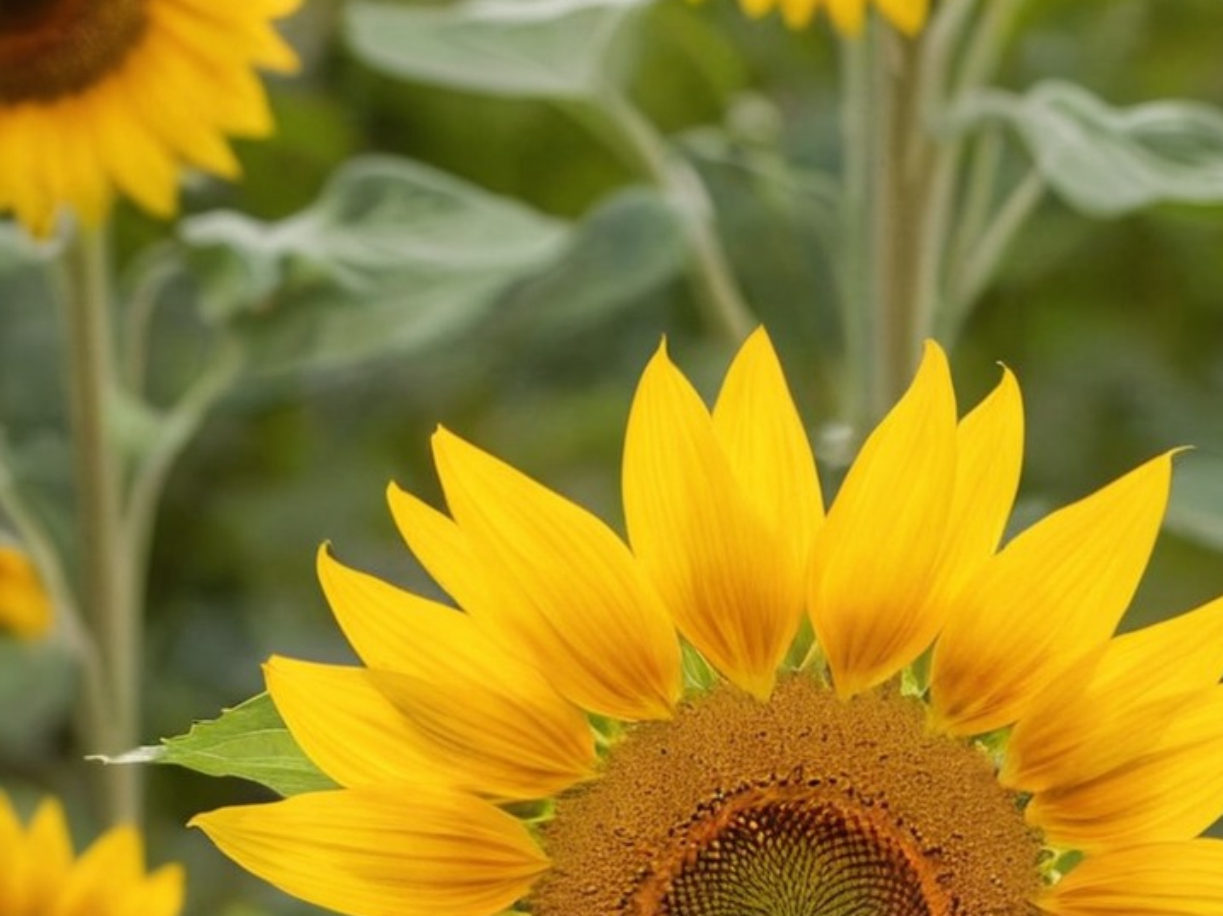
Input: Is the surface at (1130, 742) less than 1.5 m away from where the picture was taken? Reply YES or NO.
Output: YES
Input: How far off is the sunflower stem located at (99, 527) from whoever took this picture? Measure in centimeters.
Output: About 123.1 cm
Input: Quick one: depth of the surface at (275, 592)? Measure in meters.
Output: About 1.550 m
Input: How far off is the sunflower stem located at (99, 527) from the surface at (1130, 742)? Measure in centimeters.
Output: About 55.5 cm
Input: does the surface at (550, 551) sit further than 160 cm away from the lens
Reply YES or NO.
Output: NO
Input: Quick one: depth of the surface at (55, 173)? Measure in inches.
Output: About 44.0 in
